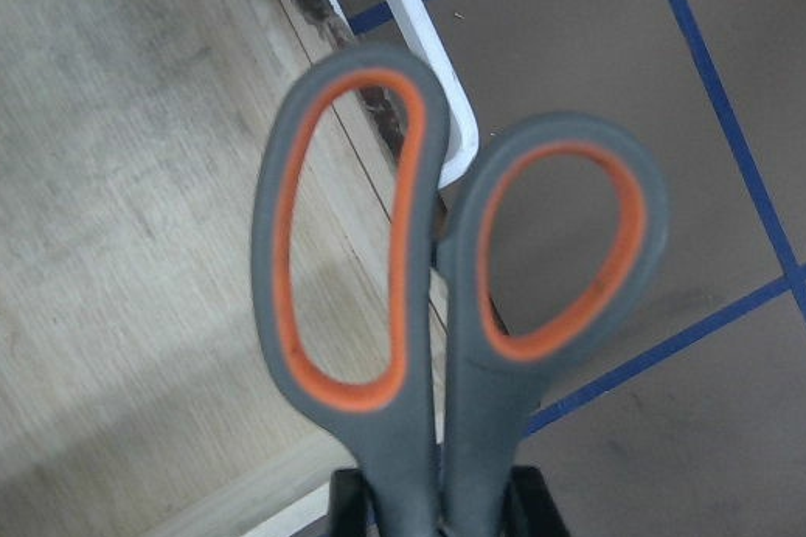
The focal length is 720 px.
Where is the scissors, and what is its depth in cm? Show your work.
Pixel: (418, 297)
Endpoints: (254, 241), (545, 387)
Apparent size = sqrt((545 - 254)^2 + (387 - 241)^2) = 326 px
Physical size: about 6.4 cm
Distance from the camera = focal length * physical size / apparent size = 720 * 6.4 / 326 = 14.1 cm
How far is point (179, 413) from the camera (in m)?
0.272
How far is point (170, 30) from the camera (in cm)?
26.4
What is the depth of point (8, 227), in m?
0.253
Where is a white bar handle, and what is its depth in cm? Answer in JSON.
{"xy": [429, 42], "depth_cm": 25.3}
